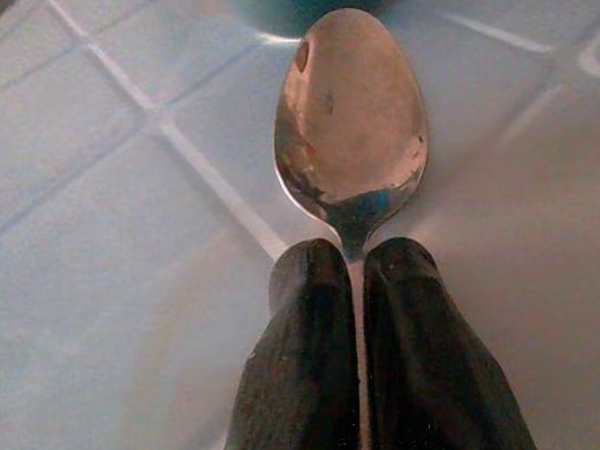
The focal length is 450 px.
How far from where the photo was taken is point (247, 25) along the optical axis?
170 mm

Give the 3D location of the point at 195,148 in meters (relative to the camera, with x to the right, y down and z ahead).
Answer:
(-0.032, -0.023, 0.142)

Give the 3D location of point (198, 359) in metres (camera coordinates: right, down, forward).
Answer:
(-0.022, 0.029, 0.097)

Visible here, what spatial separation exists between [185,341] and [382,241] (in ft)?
0.166

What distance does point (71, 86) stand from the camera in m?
0.192

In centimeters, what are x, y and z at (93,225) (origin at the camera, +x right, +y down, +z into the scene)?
(-5.9, 0.0, 13.2)

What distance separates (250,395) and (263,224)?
61 mm

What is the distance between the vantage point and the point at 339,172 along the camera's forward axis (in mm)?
115

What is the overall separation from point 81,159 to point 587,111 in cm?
15.2

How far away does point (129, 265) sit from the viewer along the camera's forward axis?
0.120 meters

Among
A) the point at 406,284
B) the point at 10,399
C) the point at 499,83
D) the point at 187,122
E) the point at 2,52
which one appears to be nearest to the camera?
the point at 406,284

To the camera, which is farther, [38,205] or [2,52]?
[2,52]

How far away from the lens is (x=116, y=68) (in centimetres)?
19.0

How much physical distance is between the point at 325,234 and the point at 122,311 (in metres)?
0.052

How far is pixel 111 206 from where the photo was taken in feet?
0.443

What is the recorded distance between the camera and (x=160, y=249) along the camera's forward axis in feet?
0.394

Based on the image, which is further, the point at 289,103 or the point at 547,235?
the point at 289,103

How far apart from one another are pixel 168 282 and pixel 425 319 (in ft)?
0.220

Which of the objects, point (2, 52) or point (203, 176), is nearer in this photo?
point (203, 176)

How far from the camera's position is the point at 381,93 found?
121 millimetres

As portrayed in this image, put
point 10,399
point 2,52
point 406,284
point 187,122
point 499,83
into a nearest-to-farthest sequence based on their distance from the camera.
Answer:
point 406,284 → point 10,399 → point 499,83 → point 187,122 → point 2,52

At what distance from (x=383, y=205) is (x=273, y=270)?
3.1cm

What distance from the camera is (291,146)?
0.119 metres
